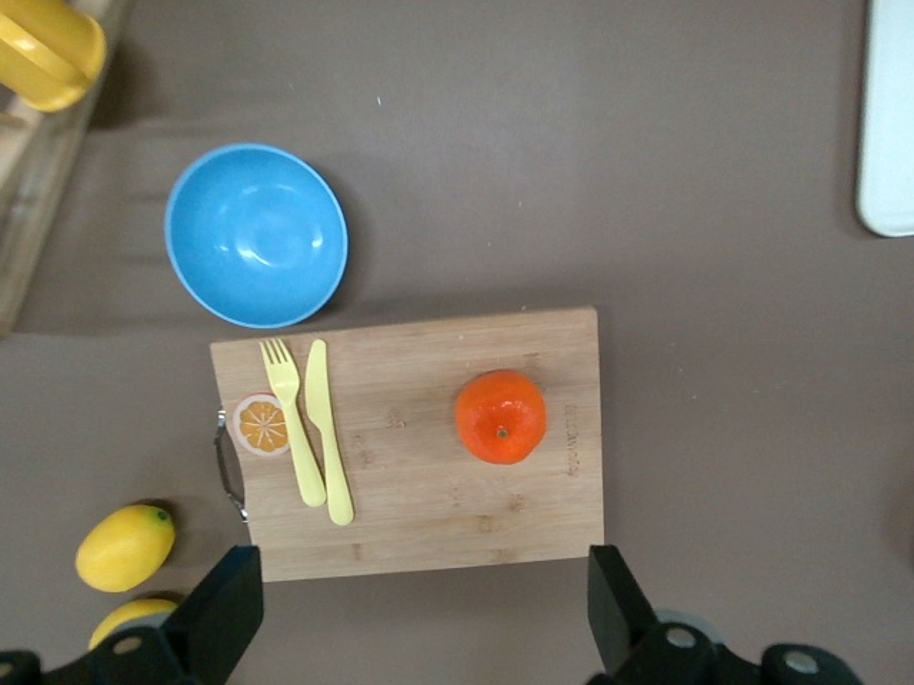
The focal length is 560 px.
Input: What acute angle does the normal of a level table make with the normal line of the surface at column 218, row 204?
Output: Approx. 44°
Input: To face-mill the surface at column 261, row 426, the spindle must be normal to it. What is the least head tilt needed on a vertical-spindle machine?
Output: Approx. 2°
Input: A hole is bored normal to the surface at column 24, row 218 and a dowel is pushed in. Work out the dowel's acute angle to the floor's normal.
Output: Approx. 7°
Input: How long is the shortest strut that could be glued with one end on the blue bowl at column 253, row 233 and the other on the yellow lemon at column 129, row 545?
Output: Approx. 19.7 cm
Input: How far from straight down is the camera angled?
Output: Approx. 13°
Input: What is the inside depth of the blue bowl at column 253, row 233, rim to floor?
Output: Approx. 4.1 cm
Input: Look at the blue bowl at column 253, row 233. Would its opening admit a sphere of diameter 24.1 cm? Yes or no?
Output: No
